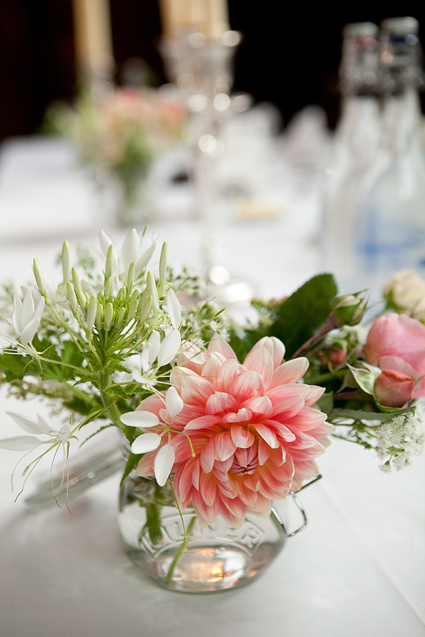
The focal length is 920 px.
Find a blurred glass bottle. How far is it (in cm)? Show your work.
Position in the image: (350, 147)
Opposite edges: (342, 289), (365, 22)
Size in pixels = √((365 − 342)² + (289 − 22)²) = 268 px
True size ≈ 27.2 cm
Distance = focal length × true size ÷ size in pixels = 920 × 27.2 ÷ 268 = 93.4 cm
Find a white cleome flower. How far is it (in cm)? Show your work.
Position in the image: (156, 438)
Opposite edges: (159, 485), (167, 389)
Size in pixels = √((167 − 159)² + (485 − 389)²) = 96 px
True size ≈ 5.2 cm
Distance = focal length × true size ÷ size in pixels = 920 × 5.2 ÷ 96 = 49.8 cm
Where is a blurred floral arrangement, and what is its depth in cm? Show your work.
Position in the image: (120, 131)
Opposite edges: (45, 124), (181, 135)
Size in pixels = √((181 − 45)² + (135 − 124)²) = 136 px
True size ≈ 19.8 cm
Distance = focal length × true size ÷ size in pixels = 920 × 19.8 ÷ 136 = 133.9 cm
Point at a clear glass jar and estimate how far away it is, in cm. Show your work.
Position in the image: (200, 544)
Opposite edges: (120, 524), (274, 557)
Size in pixels = √((274 − 120)² + (557 − 524)²) = 157 px
True size ≈ 9.7 cm
Distance = focal length × true size ÷ size in pixels = 920 × 9.7 ÷ 157 = 56.8 cm
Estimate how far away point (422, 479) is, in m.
0.648
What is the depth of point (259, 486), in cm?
50.8
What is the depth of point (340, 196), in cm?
93.2
